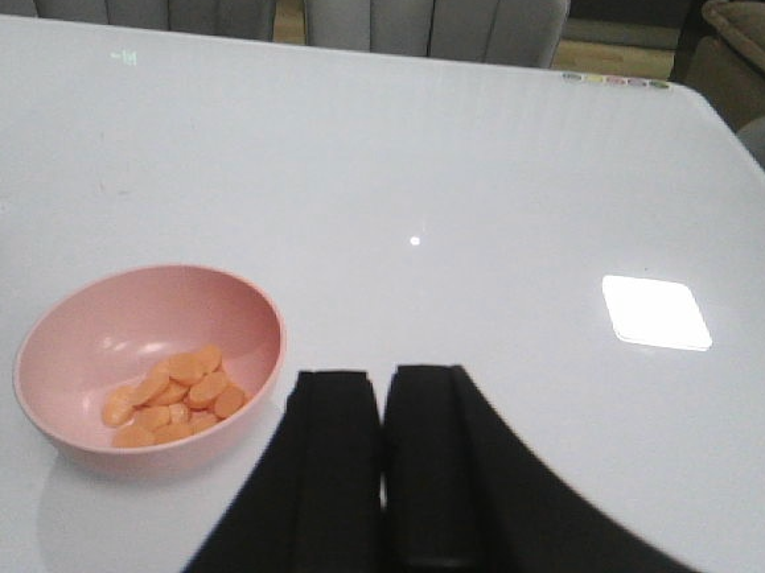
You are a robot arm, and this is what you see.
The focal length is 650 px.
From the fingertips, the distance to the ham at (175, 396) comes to 27.8 centimetres.
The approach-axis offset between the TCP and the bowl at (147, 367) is 23.3 centimetres.
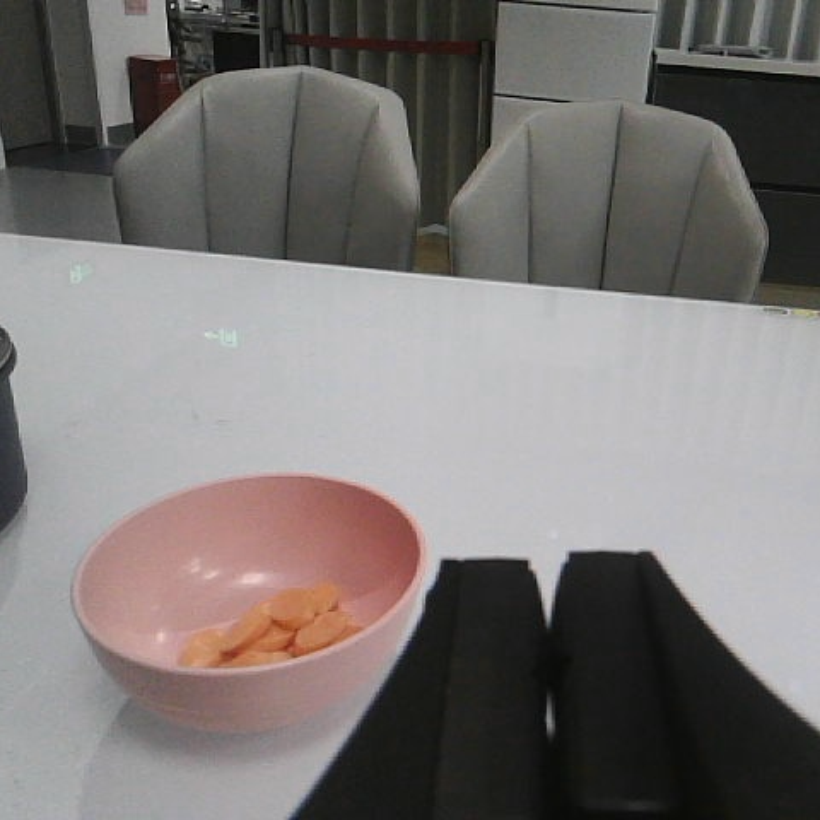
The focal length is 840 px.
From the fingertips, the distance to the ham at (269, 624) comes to 28.3 centimetres.
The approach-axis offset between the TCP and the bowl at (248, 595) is 22.3 centimetres.
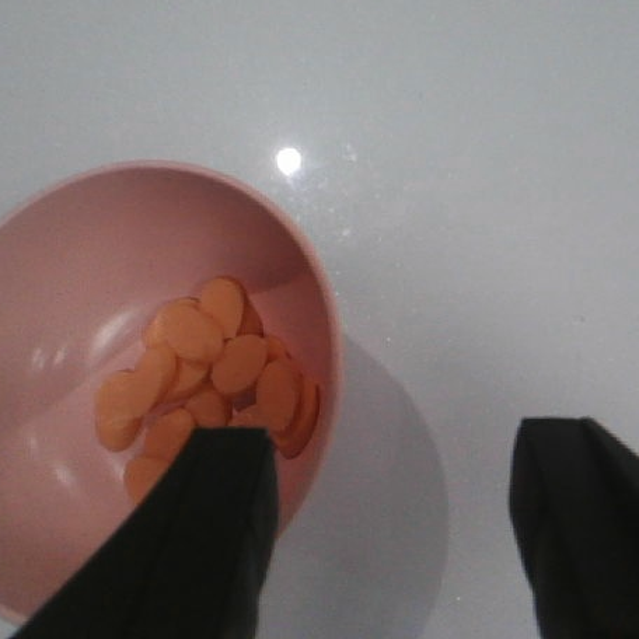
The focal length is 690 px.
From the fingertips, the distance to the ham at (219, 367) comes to 13.6 centimetres.
